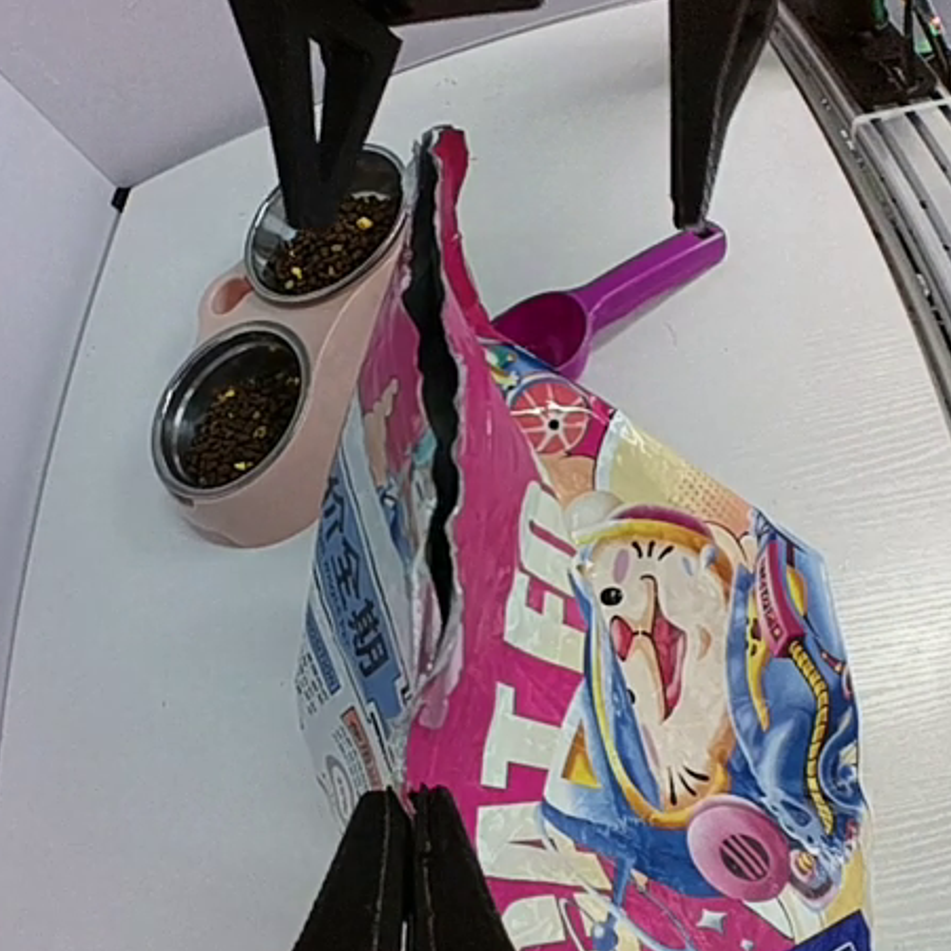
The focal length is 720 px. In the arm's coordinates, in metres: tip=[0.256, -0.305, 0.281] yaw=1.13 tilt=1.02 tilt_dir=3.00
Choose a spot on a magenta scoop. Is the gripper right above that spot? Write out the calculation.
Magenta scoop: at (557, 325)
Spot straight below the gripper: (647, 806)
Offset right in the picture ≈ -0.014 m
Offset up in the picture ≈ 0.263 m
Picture right, in the arm's axes = (cos(yaw), sin(yaw)) = (cos(1.13), sin(1.13)) = (0.427, 0.904)
Picture up, in the arm's axes = (-sin(yaw), cos(yaw)) = (-0.904, 0.427)
Move = offset right × picture right + offset up × picture up = -0.014 × (0.427, 0.904) + 0.263 × (-0.904, 0.427) = (-0.244, 0.100) m
Goal = tip + move = (0.256, -0.305) + (-0.244, 0.100) = (0.012, -0.205) m
Distance to move = √((-0.244)² + 0.100²) = 0.264 m
Lined up (within 0.02 m)? 0.264 ≥ 0.02, so no
